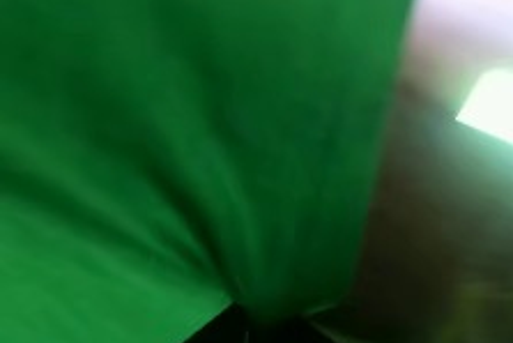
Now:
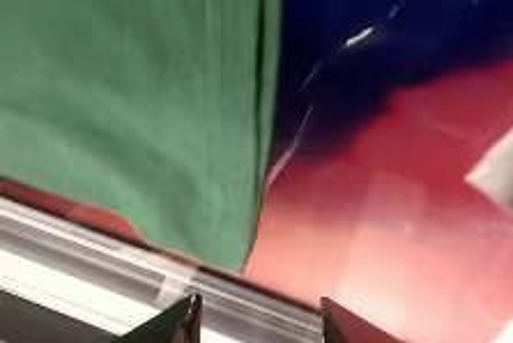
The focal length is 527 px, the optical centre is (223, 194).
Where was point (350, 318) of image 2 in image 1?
on the gripper
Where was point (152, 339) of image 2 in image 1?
on the gripper
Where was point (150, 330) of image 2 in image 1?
on the gripper
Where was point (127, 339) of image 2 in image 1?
on the gripper
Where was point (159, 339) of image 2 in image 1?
on the gripper
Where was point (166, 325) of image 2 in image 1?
on the gripper
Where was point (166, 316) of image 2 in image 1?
on the gripper
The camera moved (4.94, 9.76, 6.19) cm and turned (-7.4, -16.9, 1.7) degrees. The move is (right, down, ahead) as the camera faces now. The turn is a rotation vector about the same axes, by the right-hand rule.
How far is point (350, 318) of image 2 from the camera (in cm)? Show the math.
Match in image 1: it moves with the camera, so can't triangulate
Depth ≈ 16.9 cm
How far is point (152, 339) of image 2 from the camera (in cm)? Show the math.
Match in image 1: it moves with the camera, so can't triangulate
Depth ≈ 14.7 cm
